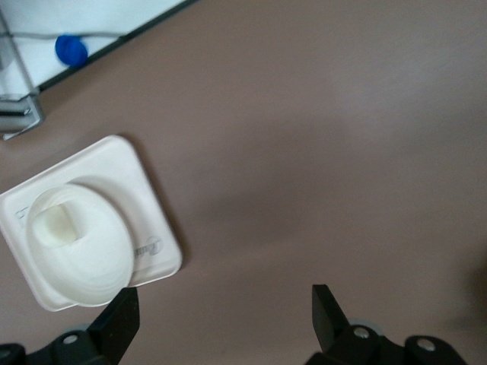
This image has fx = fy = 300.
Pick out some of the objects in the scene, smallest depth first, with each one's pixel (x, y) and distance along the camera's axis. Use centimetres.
1. blue ball: [70, 49], 39.2 cm
2. white plastic tray: [110, 166], 43.2 cm
3. white round bowl: [77, 240], 47.9 cm

